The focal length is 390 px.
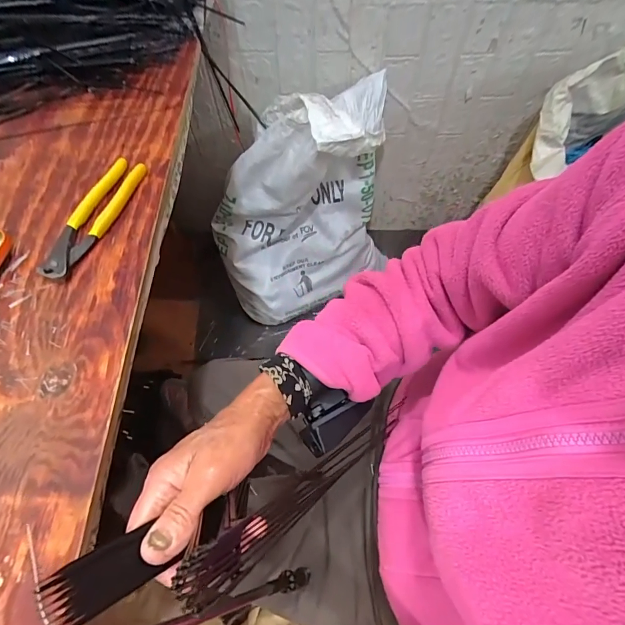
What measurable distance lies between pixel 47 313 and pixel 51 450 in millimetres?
137

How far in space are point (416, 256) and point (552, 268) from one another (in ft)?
0.414

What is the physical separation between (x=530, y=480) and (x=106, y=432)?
32.6 cm

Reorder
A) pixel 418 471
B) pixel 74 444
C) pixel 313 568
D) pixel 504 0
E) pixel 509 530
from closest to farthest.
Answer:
pixel 509 530 < pixel 74 444 < pixel 418 471 < pixel 313 568 < pixel 504 0

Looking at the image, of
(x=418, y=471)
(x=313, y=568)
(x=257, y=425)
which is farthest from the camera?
(x=313, y=568)

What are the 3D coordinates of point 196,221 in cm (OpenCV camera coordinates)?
(-42.3, -33.2, 141.1)

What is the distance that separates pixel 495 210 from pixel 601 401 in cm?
16.5

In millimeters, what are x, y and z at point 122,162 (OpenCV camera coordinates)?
(-229, -181, 465)

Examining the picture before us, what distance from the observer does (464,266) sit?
1.018ft

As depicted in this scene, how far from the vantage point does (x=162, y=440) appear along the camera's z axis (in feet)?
3.331

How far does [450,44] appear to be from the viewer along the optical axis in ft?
2.731

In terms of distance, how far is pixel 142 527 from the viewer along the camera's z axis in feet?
0.825

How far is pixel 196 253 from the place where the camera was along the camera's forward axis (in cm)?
120.6

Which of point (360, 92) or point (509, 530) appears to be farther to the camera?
point (360, 92)

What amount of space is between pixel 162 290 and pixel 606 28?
1.261 meters

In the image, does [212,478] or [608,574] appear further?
[212,478]

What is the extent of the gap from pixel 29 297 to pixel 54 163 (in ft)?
0.641

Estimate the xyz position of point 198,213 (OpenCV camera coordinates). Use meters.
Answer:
(-0.404, -0.350, 1.364)

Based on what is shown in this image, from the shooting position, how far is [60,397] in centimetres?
35.0

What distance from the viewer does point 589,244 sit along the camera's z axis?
0.678 ft

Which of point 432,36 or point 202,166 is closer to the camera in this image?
point 432,36

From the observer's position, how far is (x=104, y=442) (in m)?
0.335

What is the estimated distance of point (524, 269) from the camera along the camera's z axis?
0.265 metres
